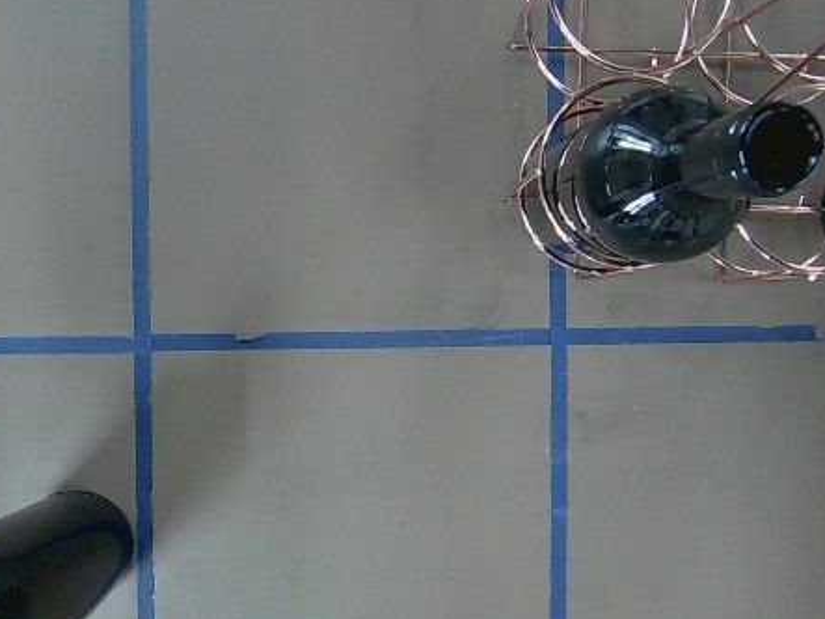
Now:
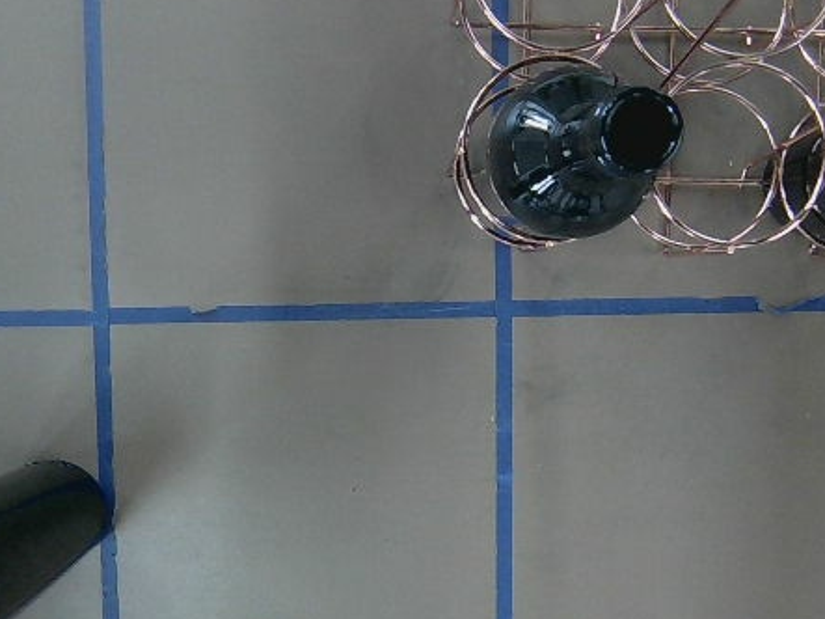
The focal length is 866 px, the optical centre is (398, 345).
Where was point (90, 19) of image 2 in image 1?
[135, 37]
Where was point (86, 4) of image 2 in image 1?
[132, 22]
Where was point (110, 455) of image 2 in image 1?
[149, 488]
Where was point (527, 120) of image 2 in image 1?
[621, 142]
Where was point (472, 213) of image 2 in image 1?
[536, 238]
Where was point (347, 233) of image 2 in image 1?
[398, 259]
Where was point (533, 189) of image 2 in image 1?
[625, 209]
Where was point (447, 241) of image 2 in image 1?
[501, 268]
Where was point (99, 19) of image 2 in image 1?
[145, 37]
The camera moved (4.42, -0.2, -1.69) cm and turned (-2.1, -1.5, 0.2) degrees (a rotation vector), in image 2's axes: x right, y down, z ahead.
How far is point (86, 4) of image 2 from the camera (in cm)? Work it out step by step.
Same point in image 1: (132, 22)
Lens distortion: small
Without the rotation = (132, 22) rotated by (2.1, 1.5, -0.2) degrees = (152, -11)
Disparity in x = 152 - 86 = 66 px
Pixels from centre = 152 - 398 = -246 px
Depth = (focal length * move right - pixels from centre * move ahead) / disparity = (866 * 4.42 - (-246) * (-1.69)) / 66 = (3827.72 - 415.74) / 66 = 3411.98 / 66 = 51.7 cm
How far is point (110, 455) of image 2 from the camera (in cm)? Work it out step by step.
Same point in image 1: (149, 488)
Lens distortion: small
Without the rotation = (149, 488) rotated by (2.1, 1.5, -0.2) degrees = (175, 455)
Disparity in x = 175 - 110 = 65 px
Pixels from centre = 175 - 398 = -223 px
Depth = (focal length * move right - pixels from centre * move ahead) / disparity = (866 * 4.42 - (-223) * (-1.69)) / 65 = (3827.72 - 376.87) / 65 = 3450.85 / 65 = 53.1 cm
